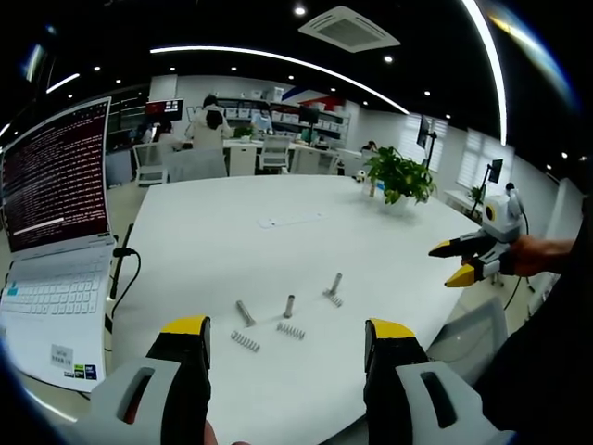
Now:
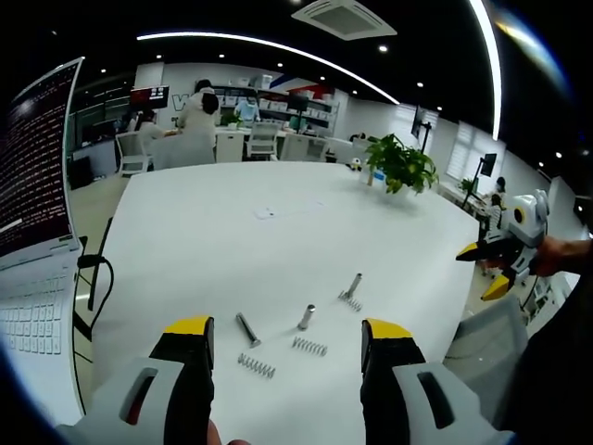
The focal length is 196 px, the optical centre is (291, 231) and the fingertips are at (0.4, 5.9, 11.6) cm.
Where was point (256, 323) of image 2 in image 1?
[253, 309]
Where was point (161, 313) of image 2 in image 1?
[174, 301]
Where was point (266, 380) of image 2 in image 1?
[252, 354]
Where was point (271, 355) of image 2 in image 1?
[259, 335]
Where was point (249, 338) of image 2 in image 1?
[245, 321]
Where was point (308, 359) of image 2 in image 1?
[289, 340]
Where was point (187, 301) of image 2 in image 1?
[195, 292]
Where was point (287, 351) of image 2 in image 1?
[273, 333]
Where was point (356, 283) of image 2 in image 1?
[337, 281]
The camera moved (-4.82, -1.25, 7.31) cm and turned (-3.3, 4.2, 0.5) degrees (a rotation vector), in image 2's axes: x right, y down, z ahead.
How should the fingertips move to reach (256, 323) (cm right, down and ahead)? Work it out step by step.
Same point in image 1: (253, 309)
Lens distortion: too large to triangulate
Estimated depth ≈ 28.4 cm
Right of the camera ≈ -5.5 cm
Down from the camera ≈ 14.6 cm
From the fingertips = (right, down, depth) - fingertips = (-5.5, 14.6, 28.4) - (0.4, 5.9, 11.6) = (-5.9, 8.7, 16.8) cm
If I closed now, would that point be between the fingertips? no
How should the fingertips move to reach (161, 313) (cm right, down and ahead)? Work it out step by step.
Same point in image 1: (174, 301)
Lens distortion: too large to triangulate
Estimated depth ≈ 25.0 cm
Right of the camera ≈ -21.3 cm
Down from the camera ≈ 13.5 cm
From the fingertips = (right, down, depth) - fingertips = (-21.3, 13.5, 25.0) - (0.4, 5.9, 11.6) = (-21.7, 7.6, 13.4) cm
If I closed now, would that point be between the fingertips? no
